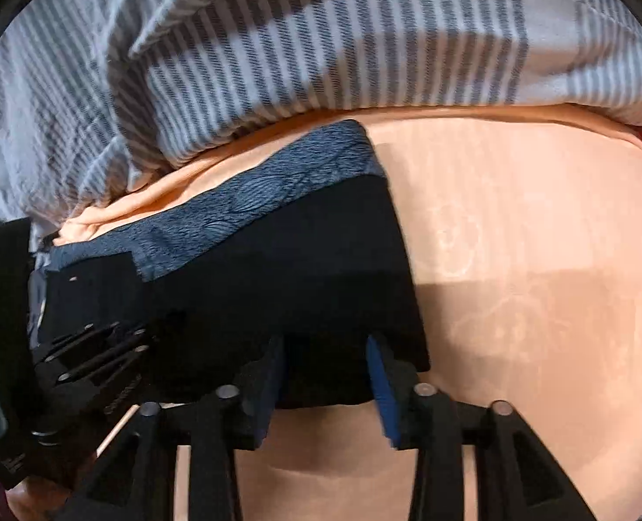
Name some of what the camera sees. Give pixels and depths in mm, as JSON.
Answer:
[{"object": "pants", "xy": [287, 281], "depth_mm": 149}]

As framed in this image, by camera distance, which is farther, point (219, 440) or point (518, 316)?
point (518, 316)

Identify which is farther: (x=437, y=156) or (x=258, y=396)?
(x=437, y=156)

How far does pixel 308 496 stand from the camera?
0.12 metres

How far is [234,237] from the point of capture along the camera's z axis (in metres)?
0.17

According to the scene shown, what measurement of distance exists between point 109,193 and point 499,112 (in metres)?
0.44

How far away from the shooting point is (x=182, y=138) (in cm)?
21.0

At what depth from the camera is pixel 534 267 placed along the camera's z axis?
5.03 inches

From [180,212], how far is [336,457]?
0.653 feet

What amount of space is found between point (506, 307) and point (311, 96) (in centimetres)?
19.4

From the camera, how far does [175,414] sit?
0.227 ft

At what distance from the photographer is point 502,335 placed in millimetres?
125

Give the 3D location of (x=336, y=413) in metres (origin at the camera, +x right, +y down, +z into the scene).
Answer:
(0.008, 0.090, 0.138)

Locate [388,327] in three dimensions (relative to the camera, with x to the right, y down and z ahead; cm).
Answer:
(3.3, 3.3, 12.5)

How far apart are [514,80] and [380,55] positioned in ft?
0.34

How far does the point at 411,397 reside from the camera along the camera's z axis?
0.07m

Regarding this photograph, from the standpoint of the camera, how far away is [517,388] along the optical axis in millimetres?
111

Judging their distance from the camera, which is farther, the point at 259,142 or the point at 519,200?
the point at 259,142
